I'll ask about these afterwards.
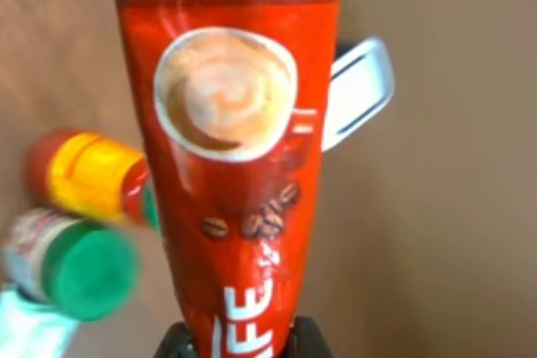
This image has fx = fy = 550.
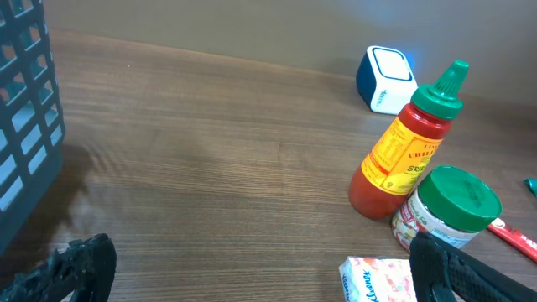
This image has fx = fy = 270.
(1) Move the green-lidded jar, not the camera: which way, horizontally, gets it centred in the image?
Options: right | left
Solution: left
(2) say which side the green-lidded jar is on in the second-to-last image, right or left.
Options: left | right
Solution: left
